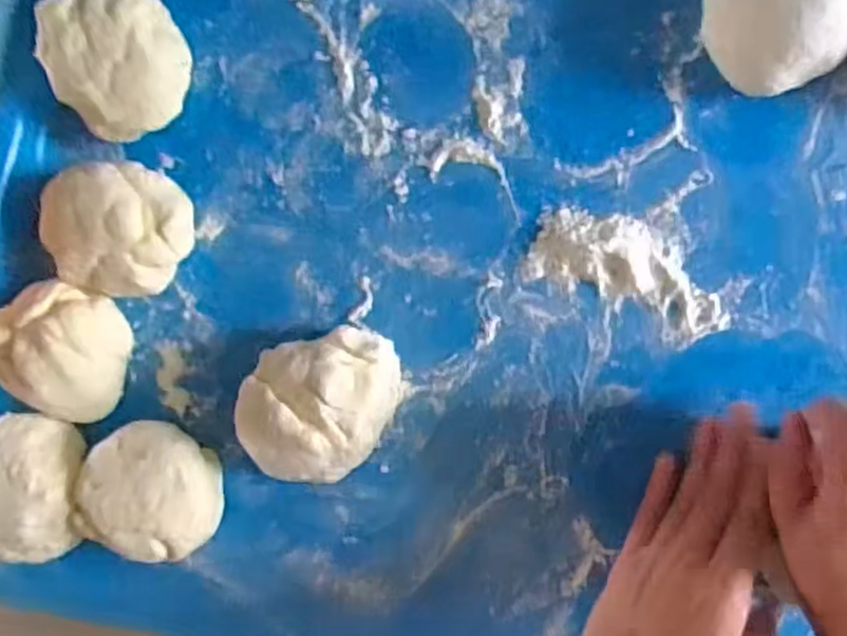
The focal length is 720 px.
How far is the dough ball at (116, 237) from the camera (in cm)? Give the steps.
Opposite edges: (38, 229), (195, 229)
Real size ≈ 9.6 cm
Apparent size = 195 - 38 = 157 px
Depth = focal length * real size / apparent size = 720 * 9.6 / 157 = 44.0 cm
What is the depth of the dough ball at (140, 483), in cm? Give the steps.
Opposite edges: (74, 494), (223, 493)
Real size ≈ 9.4 cm
Apparent size = sqrt((223 - 74)^2 + (494 - 493)^2) = 149 px
Depth = focal length * real size / apparent size = 720 * 9.4 / 149 = 45.4 cm
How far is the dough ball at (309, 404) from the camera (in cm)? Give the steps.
Opposite edges: (235, 402), (401, 402)
Real size ≈ 10.0 cm
Apparent size = 401 - 235 = 166 px
Depth = focal length * real size / apparent size = 720 * 10.0 / 166 = 43.4 cm
